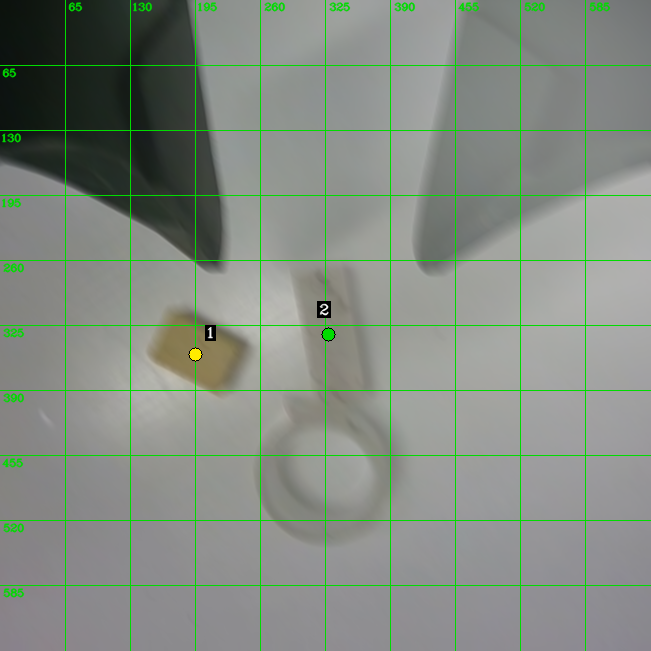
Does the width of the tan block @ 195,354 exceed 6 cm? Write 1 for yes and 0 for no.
0

